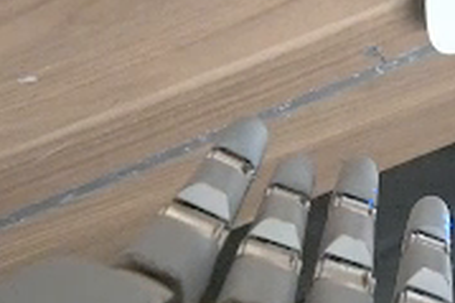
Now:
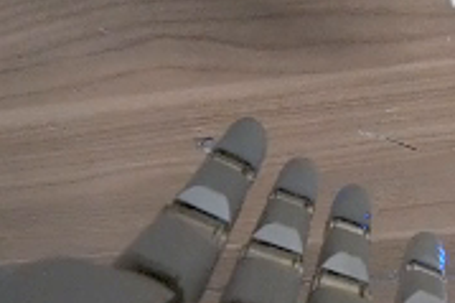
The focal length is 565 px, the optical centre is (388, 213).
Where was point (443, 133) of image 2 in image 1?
out of view
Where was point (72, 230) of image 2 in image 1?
out of view
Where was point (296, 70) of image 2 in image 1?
out of view
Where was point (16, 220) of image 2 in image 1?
out of view
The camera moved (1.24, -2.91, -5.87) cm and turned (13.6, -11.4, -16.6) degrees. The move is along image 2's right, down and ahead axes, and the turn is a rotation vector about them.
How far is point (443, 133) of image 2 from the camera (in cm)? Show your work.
Match in image 1: out of view, so can't triangulate
Depth ≈ 31.8 cm
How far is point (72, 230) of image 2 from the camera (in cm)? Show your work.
Match in image 1: out of view, so can't triangulate
Depth ≈ 42.4 cm
